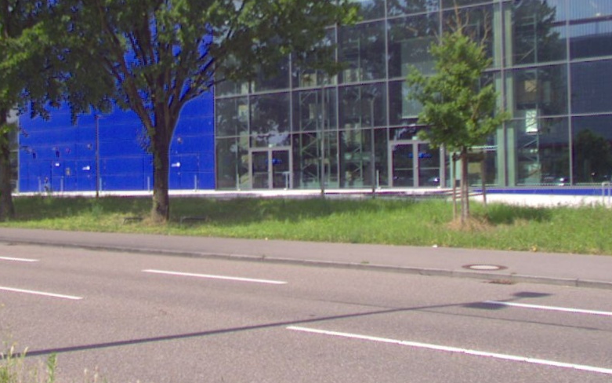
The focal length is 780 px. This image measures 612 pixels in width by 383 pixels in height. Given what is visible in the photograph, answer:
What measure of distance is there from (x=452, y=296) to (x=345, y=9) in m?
16.0

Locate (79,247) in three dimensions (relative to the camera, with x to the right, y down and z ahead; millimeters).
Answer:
(-6046, 1487, 20297)

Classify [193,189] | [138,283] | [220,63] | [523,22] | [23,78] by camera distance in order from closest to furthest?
1. [138,283]
2. [220,63]
3. [23,78]
4. [193,189]
5. [523,22]

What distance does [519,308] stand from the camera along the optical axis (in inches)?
425

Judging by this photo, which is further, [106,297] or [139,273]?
[139,273]

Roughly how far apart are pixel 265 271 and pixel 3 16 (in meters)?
19.5

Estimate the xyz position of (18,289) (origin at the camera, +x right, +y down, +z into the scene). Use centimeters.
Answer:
(-429, 143, 1122)

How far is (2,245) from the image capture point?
70.1 ft

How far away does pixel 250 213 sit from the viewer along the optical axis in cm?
2832

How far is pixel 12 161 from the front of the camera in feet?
94.4

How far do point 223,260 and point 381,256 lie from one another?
3.45 meters

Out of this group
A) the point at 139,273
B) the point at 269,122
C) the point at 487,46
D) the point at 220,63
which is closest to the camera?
the point at 139,273

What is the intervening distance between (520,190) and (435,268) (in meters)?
22.3

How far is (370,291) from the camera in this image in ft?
41.2

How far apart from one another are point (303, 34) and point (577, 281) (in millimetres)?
13285

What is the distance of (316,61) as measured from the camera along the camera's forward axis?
26575 mm

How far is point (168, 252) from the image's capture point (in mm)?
19060

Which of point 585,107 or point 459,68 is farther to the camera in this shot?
point 585,107

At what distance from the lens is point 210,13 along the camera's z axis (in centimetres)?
2123

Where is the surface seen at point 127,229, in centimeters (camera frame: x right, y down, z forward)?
(-614, 128, 2638)

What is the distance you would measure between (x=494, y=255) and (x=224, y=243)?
6.94 m

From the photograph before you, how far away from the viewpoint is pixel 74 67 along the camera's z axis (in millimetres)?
28433

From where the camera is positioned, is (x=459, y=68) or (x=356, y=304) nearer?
(x=356, y=304)
